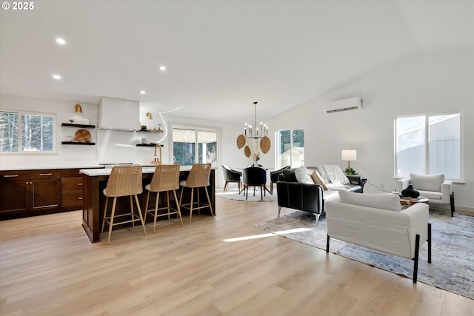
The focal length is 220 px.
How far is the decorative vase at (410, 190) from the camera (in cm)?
352.3
